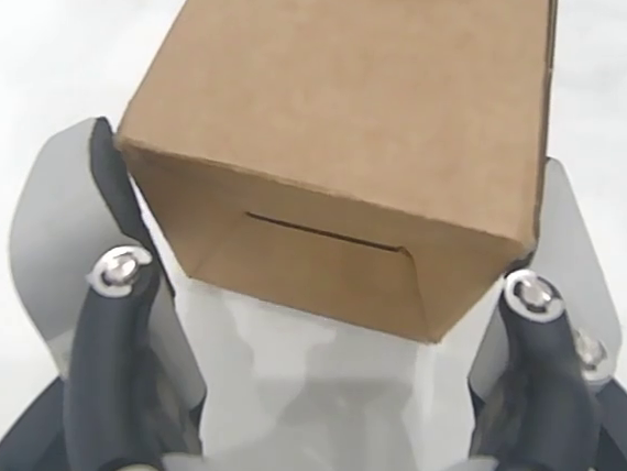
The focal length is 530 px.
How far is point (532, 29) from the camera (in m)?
0.117
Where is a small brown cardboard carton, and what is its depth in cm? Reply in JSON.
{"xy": [332, 135], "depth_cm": 9.3}
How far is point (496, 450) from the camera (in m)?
0.070
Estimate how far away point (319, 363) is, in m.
0.156
